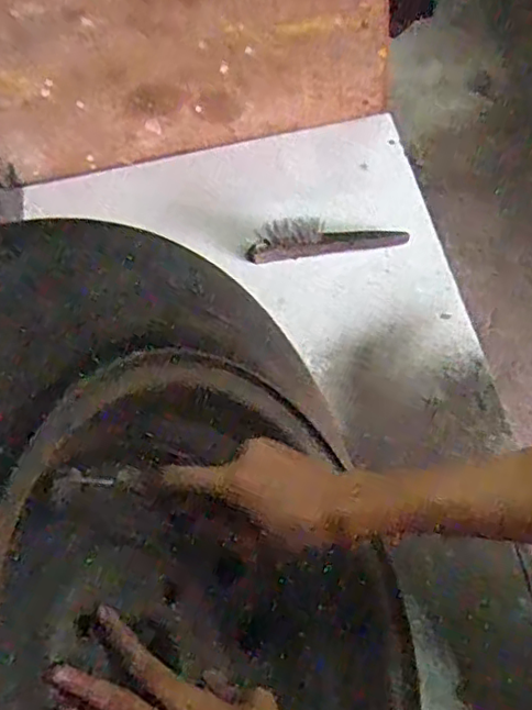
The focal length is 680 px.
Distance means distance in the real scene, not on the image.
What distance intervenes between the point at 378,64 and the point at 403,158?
13.0 centimetres

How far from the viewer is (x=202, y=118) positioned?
98.2 centimetres

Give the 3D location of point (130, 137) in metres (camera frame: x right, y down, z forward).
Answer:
(-0.191, -0.309, 0.991)

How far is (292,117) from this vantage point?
99.3 centimetres

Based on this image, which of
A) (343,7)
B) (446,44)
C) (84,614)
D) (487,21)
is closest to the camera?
(84,614)

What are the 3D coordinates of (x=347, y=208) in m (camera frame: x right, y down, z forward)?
(0.116, -0.203, 0.943)

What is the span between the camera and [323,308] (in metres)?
0.847

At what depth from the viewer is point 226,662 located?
1.501 ft

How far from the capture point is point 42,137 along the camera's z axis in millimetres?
958

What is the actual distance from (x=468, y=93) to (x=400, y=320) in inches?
20.63

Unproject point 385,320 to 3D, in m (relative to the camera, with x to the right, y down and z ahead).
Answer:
(0.149, -0.042, 0.832)

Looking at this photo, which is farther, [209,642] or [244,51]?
[244,51]

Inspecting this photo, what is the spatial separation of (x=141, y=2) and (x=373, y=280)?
43.5 cm

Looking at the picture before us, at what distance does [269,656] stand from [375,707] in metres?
0.080

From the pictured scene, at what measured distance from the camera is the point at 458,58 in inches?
42.71

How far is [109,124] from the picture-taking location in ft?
3.175

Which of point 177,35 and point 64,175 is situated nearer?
point 177,35

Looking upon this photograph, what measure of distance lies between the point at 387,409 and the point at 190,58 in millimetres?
522

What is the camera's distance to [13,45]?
851mm

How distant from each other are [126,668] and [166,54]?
0.747 metres

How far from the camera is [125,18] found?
0.848 meters

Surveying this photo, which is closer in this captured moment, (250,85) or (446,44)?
(250,85)

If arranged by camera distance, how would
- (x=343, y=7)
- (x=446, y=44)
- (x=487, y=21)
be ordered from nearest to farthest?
1. (x=343, y=7)
2. (x=487, y=21)
3. (x=446, y=44)
